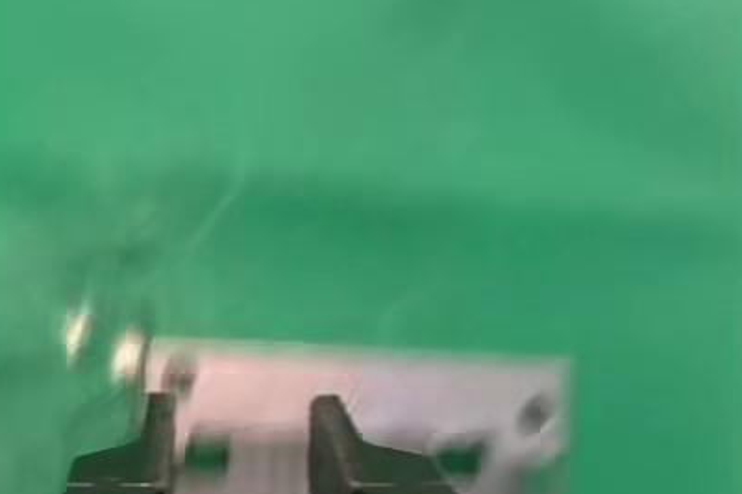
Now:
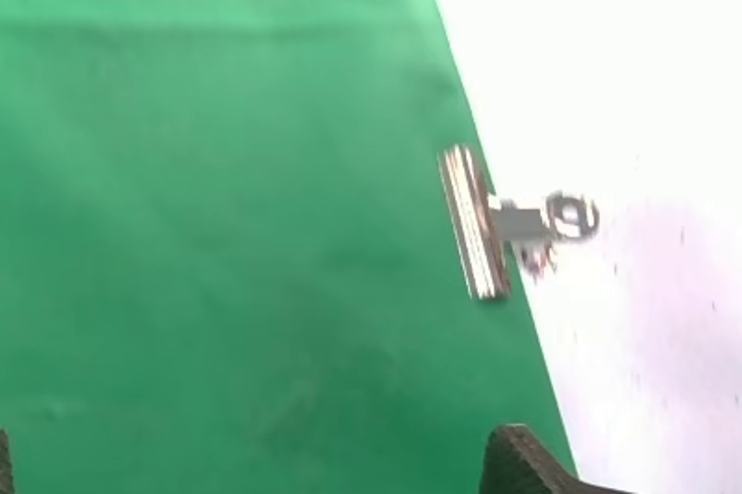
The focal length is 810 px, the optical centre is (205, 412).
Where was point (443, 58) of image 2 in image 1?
out of view
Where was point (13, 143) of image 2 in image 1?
out of view
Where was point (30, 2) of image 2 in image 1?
out of view
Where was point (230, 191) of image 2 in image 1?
out of view
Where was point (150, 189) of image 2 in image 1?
out of view
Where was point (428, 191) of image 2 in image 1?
out of view
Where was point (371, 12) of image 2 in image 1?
out of view
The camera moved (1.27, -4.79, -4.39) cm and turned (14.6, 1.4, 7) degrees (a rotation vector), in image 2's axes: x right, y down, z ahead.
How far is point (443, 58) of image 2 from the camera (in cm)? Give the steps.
Same point in image 1: out of view, so can't triangulate
Depth by eye ~ 41.3 cm
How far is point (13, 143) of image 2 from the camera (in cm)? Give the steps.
Same point in image 1: out of view, so can't triangulate
Depth by eye ~ 35.7 cm
